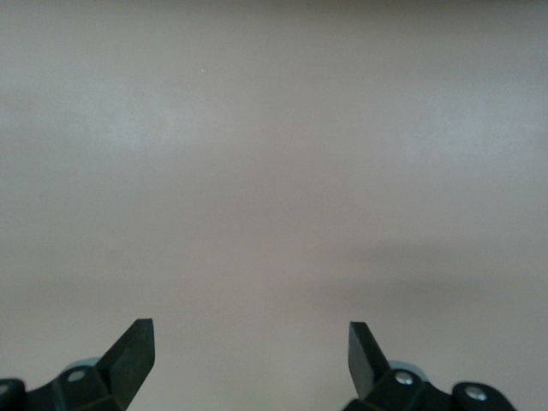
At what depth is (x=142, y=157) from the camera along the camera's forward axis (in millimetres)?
573

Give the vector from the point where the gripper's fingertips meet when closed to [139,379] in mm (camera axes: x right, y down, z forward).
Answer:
(-44, 9, -33)

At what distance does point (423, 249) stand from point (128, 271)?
1.763 ft

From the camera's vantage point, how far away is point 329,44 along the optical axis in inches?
22.00

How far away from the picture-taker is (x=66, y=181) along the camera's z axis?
57.5 cm

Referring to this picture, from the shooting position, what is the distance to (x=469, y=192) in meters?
0.595

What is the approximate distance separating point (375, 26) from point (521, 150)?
34.2cm

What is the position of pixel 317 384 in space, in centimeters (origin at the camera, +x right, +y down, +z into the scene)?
(7.9, 34.1, 63.1)

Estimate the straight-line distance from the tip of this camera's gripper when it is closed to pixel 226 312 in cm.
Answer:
47.3

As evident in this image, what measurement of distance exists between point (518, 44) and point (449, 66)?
0.124 metres

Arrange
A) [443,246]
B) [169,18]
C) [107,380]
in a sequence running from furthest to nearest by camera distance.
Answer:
[443,246] > [169,18] > [107,380]

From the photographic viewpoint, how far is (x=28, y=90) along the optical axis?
0.556 meters

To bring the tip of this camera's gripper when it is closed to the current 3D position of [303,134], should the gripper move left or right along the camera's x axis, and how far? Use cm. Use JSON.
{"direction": "right", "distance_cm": 5.8}

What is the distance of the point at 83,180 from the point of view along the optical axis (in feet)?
1.887

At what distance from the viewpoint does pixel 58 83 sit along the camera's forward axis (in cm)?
55.5

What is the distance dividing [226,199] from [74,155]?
10.80 inches

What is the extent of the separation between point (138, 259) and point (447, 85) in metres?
0.626

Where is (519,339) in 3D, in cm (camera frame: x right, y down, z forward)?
(46.7, 25.5, 63.0)

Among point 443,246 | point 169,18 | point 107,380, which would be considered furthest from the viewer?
point 443,246

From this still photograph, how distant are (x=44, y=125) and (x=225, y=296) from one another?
43.2cm

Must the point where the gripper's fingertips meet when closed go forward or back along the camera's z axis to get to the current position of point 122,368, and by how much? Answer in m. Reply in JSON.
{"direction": "back", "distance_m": 0.046}

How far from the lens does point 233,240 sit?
594mm

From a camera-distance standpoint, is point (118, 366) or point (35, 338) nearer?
point (118, 366)

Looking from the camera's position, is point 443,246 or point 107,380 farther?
point 443,246

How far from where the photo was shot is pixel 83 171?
1.881 ft

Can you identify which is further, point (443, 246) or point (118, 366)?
point (443, 246)

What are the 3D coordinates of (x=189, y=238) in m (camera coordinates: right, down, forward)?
(-0.154, 0.056, 0.591)
